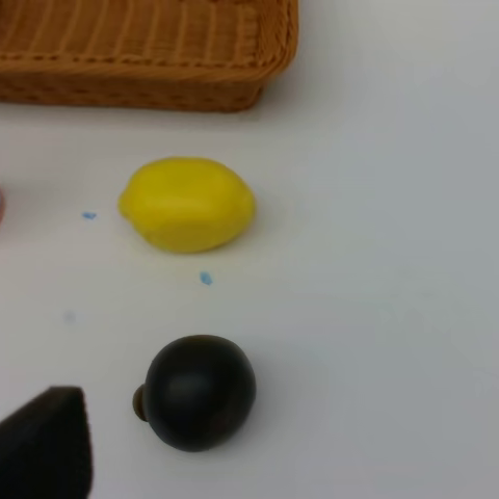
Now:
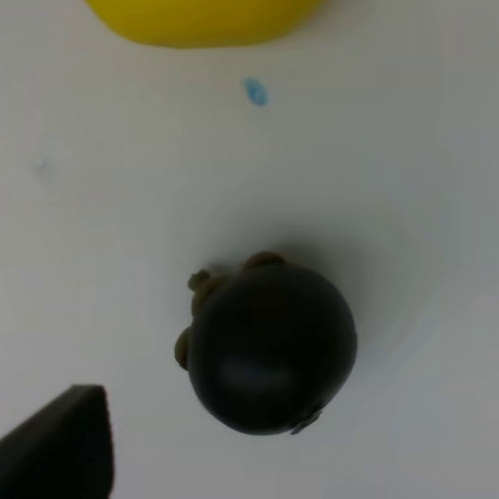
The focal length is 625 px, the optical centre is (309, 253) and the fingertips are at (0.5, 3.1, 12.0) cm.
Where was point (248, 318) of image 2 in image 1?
[185, 354]
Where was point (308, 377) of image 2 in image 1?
[221, 389]
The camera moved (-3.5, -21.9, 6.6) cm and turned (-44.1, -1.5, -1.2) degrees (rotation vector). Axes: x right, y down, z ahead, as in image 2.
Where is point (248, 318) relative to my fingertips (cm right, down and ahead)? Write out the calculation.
Same point in image 1: (185, 354)
Lens distortion: small
With the camera's turn undone = (185, 354) rotated by (44.1, 1.5, 1.2) degrees = (183, -186)
Parallax in y = -186 - 318 = -504 px
Pixels from centre = -186 - 253 = -439 px
Depth = (focal length × move down - pixels from centre × move ahead) / parallax = (625 × (-21.9) - (-439) × 6.6) / (-504) = (-13687.5 - (-2897.4)) / (-504) = -10790.1 / (-504) = 21.4 cm
Right of the camera = (x - centre x) × depth / focal length = (248 - 309) × 21.4 / 625 = -2.1 cm
Down from the camera = (y - centre y) × depth / focal length = (318 - 253) × 21.4 / 625 = 2.2 cm
Offset = (right, down, depth) - fingertips = (-2.1, 2.2, 21.4) - (0.5, 3.1, 12.0) = (-2.6, -0.9, 9.4) cm
If I closed now, would that point be between the fingertips? no
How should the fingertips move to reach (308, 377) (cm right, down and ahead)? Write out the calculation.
Same point in image 1: (221, 389)
Lens distortion: small
With the camera's turn undone = (221, 389) rotated by (44.1, 1.5, 1.2) degrees = (229, -137)
Parallax in y = -137 - 377 = -514 px
Pixels from centre = -137 - 253 = -390 px
Depth = (focal length × move down - pixels from centre × move ahead) / parallax = (625 × (-21.9) - (-390) × 6.6) / (-514) = (-13687.5 - (-2574)) / (-514) = -11113.5 / (-514) = 21.6 cm
Right of the camera = (x - centre x) × depth / focal length = (308 - 309) × 21.6 / 625 = 0.0 cm
Down from the camera = (y - centre y) × depth / focal length = (377 - 253) × 21.6 / 625 = 4.3 cm
Offset = (right, down, depth) - fingertips = (0.0, 4.3, 21.6) - (0.5, 3.1, 12.0) = (-0.5, 1.2, 9.6) cm
If I closed now, would that point be between the fingertips? no
